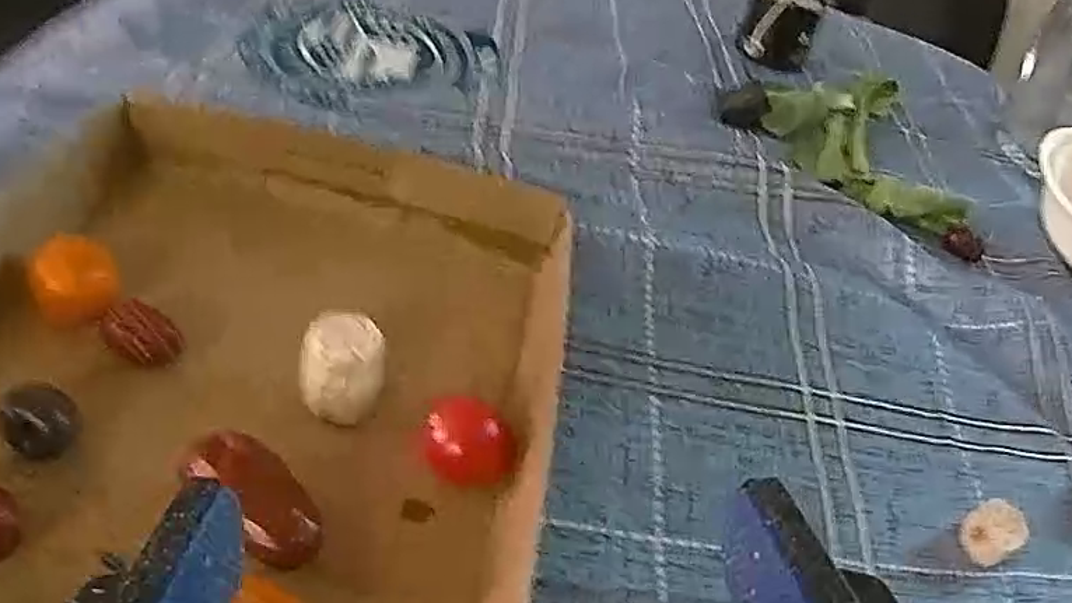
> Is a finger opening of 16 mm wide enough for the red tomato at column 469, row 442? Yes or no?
No
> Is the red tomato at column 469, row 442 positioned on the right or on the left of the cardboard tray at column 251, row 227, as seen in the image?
Right
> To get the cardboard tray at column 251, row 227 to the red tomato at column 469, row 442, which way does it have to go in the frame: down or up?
Down
